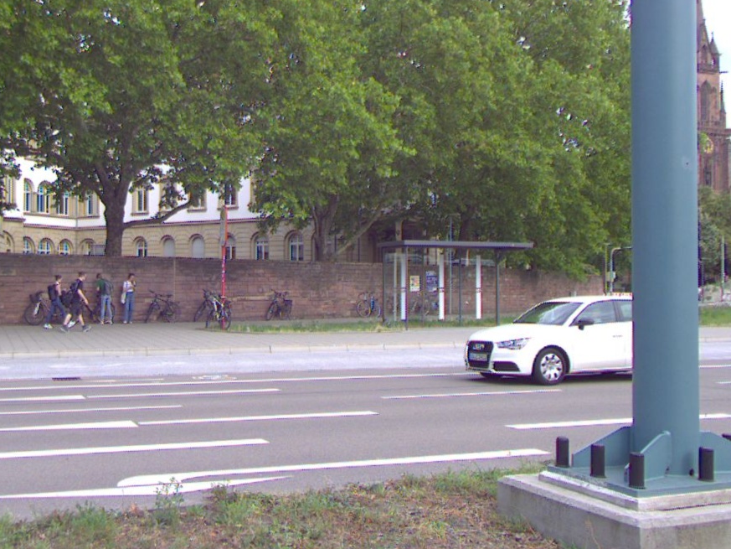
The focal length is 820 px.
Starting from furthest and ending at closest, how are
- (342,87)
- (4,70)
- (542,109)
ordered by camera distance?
(542,109) → (342,87) → (4,70)

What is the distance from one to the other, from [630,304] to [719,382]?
9.57 m

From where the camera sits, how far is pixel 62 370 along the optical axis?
14588 mm

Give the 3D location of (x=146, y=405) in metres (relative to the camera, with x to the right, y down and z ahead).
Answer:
(-2.75, 1.59, 10.11)

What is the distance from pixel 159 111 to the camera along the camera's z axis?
923 inches

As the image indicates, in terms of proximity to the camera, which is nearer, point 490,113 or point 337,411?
point 337,411

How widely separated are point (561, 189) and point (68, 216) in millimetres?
41209

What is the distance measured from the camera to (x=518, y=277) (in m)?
49.0

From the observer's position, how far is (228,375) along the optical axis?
45.8ft

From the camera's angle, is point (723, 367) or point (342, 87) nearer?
point (723, 367)

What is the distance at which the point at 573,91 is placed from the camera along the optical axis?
3528 centimetres

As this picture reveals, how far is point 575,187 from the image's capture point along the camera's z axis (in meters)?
46.9

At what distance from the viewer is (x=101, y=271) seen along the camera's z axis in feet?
86.9

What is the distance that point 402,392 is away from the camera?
11.8 meters

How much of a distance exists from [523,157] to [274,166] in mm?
12061

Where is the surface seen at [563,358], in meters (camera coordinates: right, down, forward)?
(3.13, 1.30, 14.33)

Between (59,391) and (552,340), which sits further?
(552,340)

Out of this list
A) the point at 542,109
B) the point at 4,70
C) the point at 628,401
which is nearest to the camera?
the point at 628,401

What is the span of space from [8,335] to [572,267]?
120 feet

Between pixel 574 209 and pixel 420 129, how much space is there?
723 inches

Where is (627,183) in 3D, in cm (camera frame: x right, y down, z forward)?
(141, -49, 493)

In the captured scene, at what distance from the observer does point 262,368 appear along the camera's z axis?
15615 mm

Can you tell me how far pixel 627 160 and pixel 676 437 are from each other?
4.00 meters
